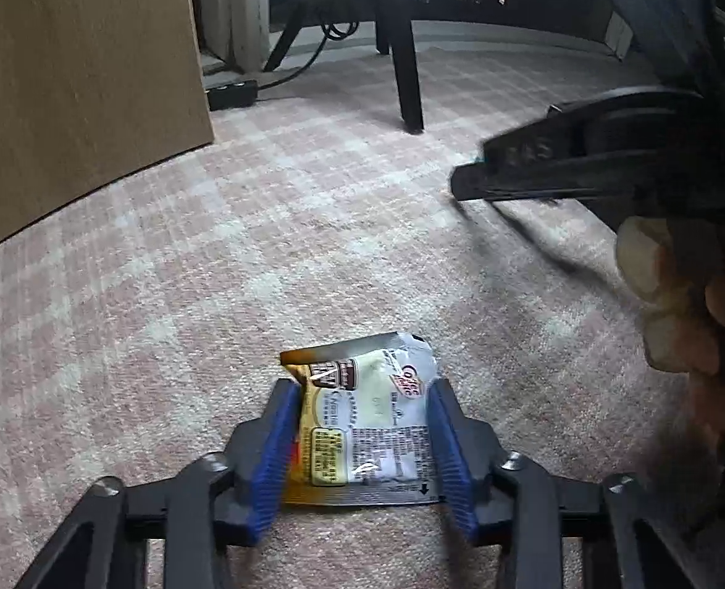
Seen from the camera, point x=483, y=21 lies at a depth of 43.3 cm.
Between point x=486, y=302 and point x=170, y=397, the object deeper in the scene is point x=486, y=302.
From the look of it, point x=276, y=15 is 30.7 cm from the camera.
The additional distance from the camera to point x=167, y=421, beyond point x=159, y=564, is 3.1 cm.
